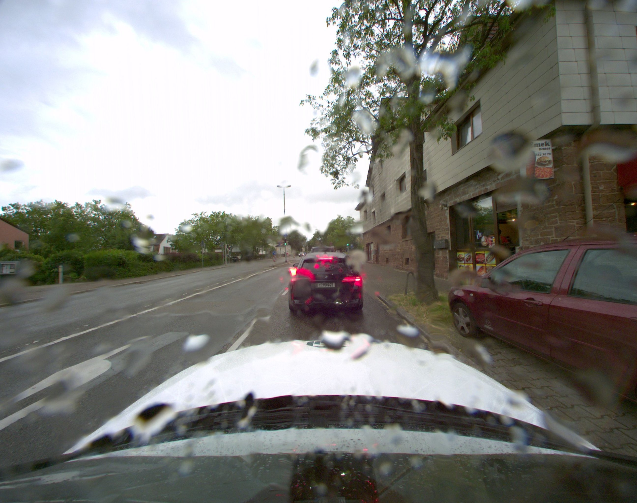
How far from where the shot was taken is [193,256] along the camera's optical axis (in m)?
27.1

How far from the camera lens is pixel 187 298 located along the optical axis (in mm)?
8174

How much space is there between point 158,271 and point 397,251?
20236 mm

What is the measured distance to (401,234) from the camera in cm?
1522

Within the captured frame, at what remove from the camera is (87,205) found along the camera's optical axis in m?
48.4

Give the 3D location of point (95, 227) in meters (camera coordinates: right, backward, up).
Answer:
(-46.05, -48.27, 4.44)

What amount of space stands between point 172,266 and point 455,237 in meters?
24.2

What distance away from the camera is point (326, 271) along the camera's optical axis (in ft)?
17.8

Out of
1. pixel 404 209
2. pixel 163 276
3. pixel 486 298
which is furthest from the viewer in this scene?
pixel 163 276

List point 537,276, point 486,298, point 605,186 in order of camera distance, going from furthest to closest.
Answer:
point 605,186, point 486,298, point 537,276

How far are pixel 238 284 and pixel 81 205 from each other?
5869cm

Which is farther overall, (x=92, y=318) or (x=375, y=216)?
(x=375, y=216)

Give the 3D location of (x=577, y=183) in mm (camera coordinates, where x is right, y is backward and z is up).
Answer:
(5643, -5277, 1453)

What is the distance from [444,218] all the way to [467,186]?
5.99 ft

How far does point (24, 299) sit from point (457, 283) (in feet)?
51.8

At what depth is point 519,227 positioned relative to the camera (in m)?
6.42

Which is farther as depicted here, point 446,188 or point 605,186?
point 446,188

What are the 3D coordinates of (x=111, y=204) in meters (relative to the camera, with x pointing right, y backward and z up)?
(-44.78, -50.55, 9.62)

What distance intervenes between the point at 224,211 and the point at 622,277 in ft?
202

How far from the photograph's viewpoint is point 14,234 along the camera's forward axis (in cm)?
3392

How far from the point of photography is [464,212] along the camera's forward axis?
364 inches

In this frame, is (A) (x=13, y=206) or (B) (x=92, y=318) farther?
(A) (x=13, y=206)

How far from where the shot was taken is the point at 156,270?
20.8 meters
